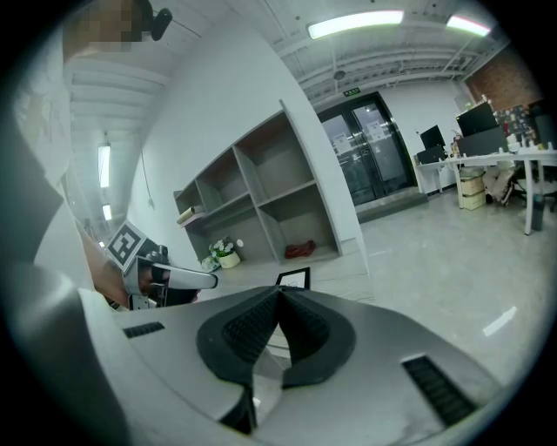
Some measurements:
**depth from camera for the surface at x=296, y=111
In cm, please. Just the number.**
47.4

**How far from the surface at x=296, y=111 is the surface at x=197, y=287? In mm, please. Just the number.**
683

